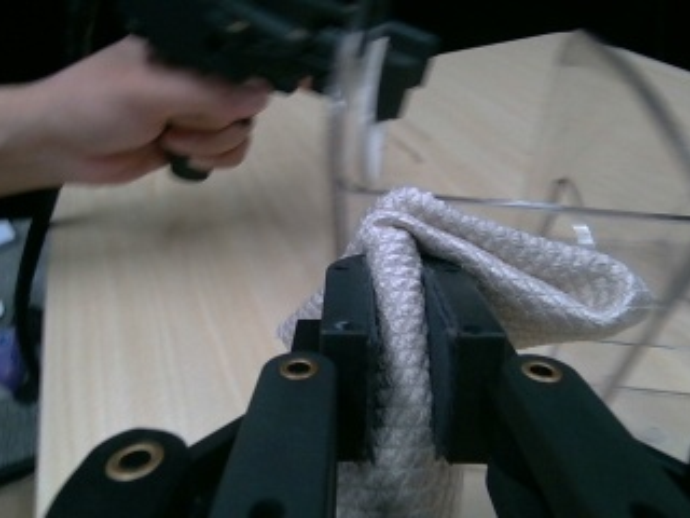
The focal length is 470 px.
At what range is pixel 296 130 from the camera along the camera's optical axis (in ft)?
1.324

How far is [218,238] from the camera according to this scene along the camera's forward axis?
0.296 m

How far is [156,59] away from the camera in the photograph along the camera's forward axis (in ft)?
0.683

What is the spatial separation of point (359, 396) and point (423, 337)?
0.019 meters

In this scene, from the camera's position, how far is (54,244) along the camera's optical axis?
0.973 ft

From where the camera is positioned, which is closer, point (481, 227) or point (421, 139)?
point (481, 227)

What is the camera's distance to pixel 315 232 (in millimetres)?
298

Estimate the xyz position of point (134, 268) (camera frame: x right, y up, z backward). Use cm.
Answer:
(-12.5, -0.6, -27.8)

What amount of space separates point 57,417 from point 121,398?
0.027 m

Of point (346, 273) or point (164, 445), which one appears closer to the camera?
point (164, 445)

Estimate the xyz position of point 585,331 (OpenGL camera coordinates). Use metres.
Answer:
(0.048, -0.015, -0.094)

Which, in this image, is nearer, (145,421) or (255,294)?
(145,421)

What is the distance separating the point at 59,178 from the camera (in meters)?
0.248

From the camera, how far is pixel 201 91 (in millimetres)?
209

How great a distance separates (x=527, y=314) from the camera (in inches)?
3.84

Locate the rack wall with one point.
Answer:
[643,216]

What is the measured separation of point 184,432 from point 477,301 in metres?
0.162

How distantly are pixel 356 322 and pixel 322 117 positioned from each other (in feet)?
1.219
